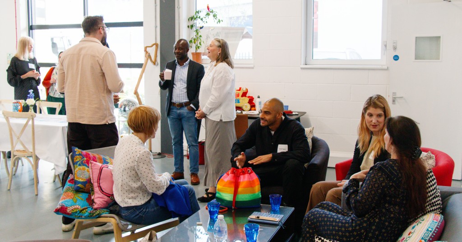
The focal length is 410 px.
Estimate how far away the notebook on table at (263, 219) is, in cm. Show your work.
Edges: (249, 216), (282, 220)
Real span ~ 19.2 cm
Span in the image = sqrt((282 - 249)**2 + (220 - 216)**2) = 33 px
Depth = focal length * real span / span in the image = 410 * 19.2 / 33 = 238.5 cm
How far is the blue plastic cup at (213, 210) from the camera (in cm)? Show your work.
Edges: (213, 199), (213, 219)
Real span ~ 11.0 cm
Span in the image = 219 - 199 = 20 px
Depth = focal length * real span / span in the image = 410 * 11.0 / 20 = 225.5 cm
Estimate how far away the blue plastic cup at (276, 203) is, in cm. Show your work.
Edges: (275, 194), (275, 211)
Real span ~ 10.8 cm
Span in the image = 211 - 194 = 17 px
Depth = focal length * real span / span in the image = 410 * 10.8 / 17 = 260.5 cm
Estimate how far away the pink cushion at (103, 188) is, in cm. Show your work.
Edges: (100, 163), (104, 208)
Real span ~ 29.0 cm
Span in the image = sqrt((104 - 100)**2 + (208 - 163)**2) = 45 px
Depth = focal length * real span / span in the image = 410 * 29.0 / 45 = 264.2 cm
